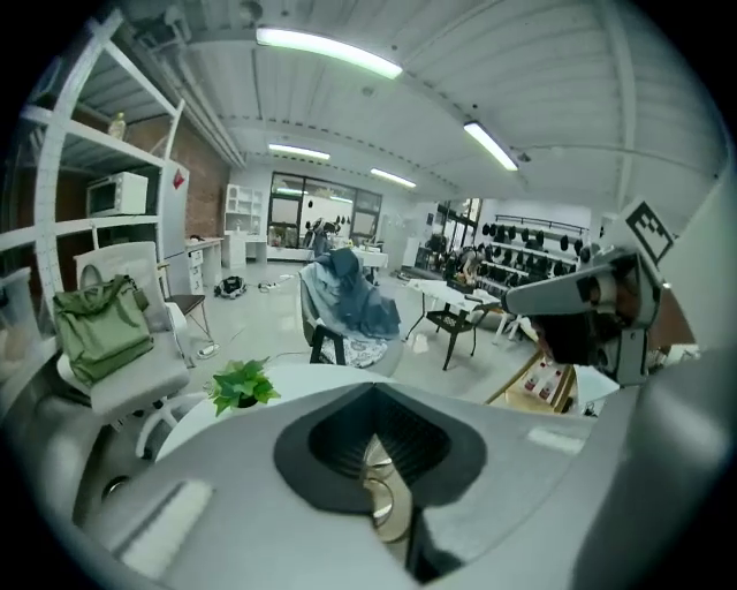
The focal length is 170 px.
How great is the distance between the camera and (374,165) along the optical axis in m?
3.384

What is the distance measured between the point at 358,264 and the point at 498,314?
2537 millimetres

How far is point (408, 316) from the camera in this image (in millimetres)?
2372

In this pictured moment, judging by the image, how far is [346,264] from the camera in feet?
2.697

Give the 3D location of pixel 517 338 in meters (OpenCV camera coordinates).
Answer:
(2.310, 0.665, 2.225)

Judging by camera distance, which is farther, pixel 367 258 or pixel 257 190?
pixel 257 190

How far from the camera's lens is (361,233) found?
4.839m

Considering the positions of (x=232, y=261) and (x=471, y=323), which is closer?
(x=471, y=323)

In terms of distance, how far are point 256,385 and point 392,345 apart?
28.90 inches

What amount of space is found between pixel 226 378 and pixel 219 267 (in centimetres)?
303.1

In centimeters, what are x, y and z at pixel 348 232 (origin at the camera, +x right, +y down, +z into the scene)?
(-64.2, -183.8, 481.1)

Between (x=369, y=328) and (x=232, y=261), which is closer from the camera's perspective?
(x=369, y=328)

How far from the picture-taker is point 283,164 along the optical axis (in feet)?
11.586

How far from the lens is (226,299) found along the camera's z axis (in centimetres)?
184.2

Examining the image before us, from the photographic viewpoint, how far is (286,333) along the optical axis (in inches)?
59.44

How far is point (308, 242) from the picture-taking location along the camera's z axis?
13.162ft

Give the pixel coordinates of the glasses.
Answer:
[380, 496]

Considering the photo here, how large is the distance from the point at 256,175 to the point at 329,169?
1901mm
